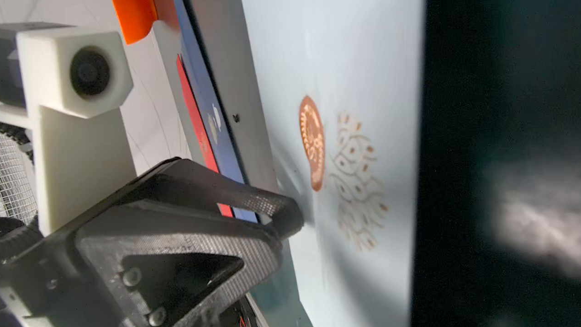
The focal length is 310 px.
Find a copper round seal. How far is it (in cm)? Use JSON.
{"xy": [308, 116], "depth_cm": 10.5}
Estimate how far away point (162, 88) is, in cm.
75.7
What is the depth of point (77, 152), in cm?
13.8
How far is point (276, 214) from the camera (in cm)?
13.6
